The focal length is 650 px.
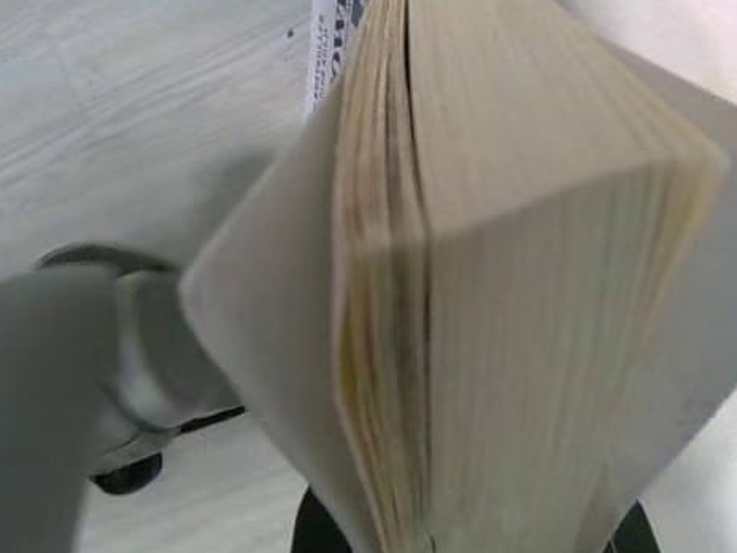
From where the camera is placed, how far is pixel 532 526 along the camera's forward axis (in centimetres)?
6.1

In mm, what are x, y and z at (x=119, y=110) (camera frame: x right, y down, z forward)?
(-242, -162, 643)

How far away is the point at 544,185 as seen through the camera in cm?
5.7

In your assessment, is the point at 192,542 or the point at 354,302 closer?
the point at 354,302

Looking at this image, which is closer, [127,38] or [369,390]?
[369,390]

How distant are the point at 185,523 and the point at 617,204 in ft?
2.462

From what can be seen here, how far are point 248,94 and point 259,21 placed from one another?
0.068 m

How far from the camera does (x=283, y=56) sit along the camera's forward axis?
61.5cm

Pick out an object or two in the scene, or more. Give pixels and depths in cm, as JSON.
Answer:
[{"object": "book", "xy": [526, 305], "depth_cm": 5.9}]

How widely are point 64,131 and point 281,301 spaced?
664 millimetres

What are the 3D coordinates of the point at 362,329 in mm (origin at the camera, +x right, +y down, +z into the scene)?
(0, 5, 59)

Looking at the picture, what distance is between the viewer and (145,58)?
24.84 inches

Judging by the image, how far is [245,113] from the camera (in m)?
0.638

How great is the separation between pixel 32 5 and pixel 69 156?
140 millimetres

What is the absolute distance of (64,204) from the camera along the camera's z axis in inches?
26.11

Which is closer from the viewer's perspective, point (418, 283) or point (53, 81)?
point (418, 283)

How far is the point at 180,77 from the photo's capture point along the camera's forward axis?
63.3 cm

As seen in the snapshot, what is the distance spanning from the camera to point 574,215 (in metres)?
0.058
